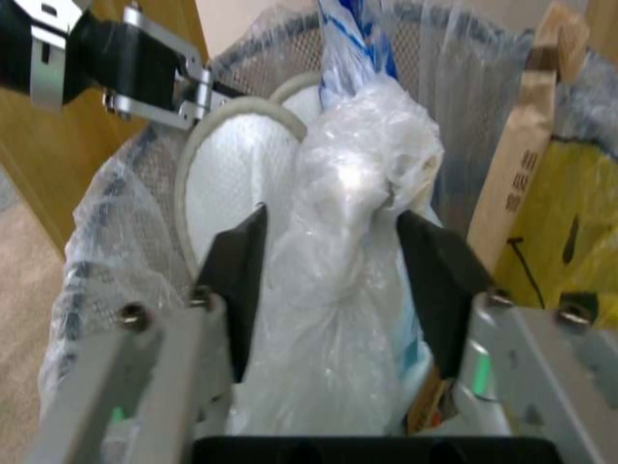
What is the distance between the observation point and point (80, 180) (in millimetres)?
496

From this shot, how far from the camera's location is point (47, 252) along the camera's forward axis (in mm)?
828

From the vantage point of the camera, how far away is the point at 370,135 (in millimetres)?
118

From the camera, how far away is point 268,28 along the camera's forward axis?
0.193 meters

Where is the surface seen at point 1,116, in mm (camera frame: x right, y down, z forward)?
(-410, -111, 411)

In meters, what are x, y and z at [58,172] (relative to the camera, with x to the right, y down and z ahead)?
(-0.383, -0.064, 0.470)

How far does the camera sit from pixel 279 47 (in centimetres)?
19.9

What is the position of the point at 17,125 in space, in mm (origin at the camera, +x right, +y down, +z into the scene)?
(-401, -105, 422)

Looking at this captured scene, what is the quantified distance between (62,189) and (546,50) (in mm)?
598

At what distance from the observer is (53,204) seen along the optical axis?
0.475m

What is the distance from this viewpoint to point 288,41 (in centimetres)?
20.0

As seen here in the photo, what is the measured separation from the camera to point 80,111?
48.3 cm

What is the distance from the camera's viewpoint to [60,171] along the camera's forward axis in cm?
47.2
